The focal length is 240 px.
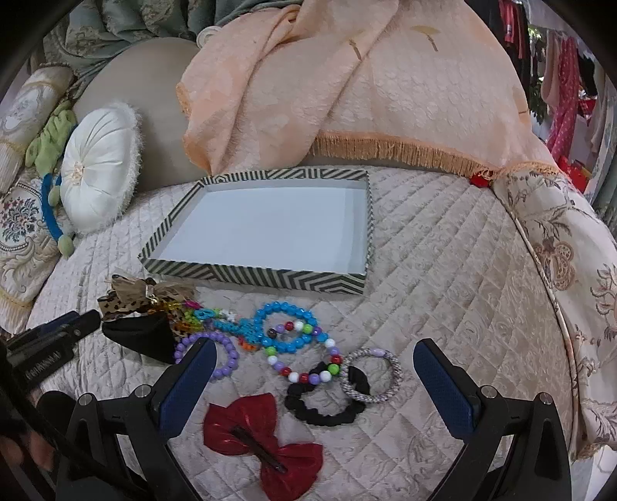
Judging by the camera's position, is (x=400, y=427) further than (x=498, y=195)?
No

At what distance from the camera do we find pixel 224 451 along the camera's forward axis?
0.151 meters

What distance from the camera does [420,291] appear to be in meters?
0.250

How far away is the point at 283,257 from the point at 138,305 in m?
0.195

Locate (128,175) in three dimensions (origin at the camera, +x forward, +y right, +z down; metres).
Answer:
(0.422, -0.448, -0.241)

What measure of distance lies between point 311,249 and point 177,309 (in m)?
0.184

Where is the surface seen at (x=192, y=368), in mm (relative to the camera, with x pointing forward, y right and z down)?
(84, -48, 39)

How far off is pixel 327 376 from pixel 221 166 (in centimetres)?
50.0

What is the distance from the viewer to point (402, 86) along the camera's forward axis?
1.056ft

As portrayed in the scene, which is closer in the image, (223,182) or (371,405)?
(371,405)

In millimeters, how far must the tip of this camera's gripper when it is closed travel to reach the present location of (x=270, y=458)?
108

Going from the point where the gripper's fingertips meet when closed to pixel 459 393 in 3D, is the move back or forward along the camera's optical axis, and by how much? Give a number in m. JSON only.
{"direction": "back", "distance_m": 0.066}

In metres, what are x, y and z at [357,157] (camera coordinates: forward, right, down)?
(0.433, 0.095, -0.234)

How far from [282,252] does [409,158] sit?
34.1cm

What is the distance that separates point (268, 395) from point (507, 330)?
265mm

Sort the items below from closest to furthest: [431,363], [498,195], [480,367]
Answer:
[431,363]
[480,367]
[498,195]

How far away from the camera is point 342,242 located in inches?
12.18

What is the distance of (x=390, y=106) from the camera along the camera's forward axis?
0.351 meters

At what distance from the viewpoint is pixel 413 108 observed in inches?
13.64

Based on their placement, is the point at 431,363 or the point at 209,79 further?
the point at 209,79

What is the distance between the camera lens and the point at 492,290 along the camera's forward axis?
0.778ft

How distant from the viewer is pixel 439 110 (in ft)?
1.107

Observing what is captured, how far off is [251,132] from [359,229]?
326 millimetres

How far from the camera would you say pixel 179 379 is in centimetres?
7.4

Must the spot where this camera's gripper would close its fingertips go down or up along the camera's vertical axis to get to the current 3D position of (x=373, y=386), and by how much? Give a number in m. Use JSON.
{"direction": "down", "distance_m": 0.064}

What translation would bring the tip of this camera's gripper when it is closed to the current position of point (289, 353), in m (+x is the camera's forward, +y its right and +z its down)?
(0.089, -0.021, 0.040)

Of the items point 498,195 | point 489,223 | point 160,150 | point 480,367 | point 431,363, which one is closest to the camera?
point 431,363
